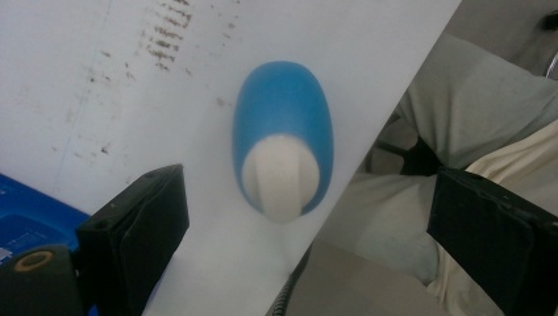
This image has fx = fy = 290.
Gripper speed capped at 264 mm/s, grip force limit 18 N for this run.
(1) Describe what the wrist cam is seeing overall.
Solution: A smooth, rounded blue and white object sits on a white surface with dark scuff marks, between two black gripper jaws. There's something blue at the lower left edge. Off the right side of the surface, someone seems to be sitting in light-coloured trousers.
(2) Is it the spot at (196, 283) or the spot at (284, 202) that's farther from the camera? Answer in a sentence.
Solution: The spot at (196, 283) is farther.
(3) What's the range from the camera to the spot at (307, 29), in cm? A rough figure will do. Tell me briefly.
Solution: Depth: 28 cm.
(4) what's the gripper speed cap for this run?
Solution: The gripper speed is capped at 264 mm/s.
(5) is the point @ (283, 141) further away than 5 cm from cam
Solution: Yes.
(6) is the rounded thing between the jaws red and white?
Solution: No, it's blue and white.
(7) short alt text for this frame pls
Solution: Rounded two-tone object on a white tabletop
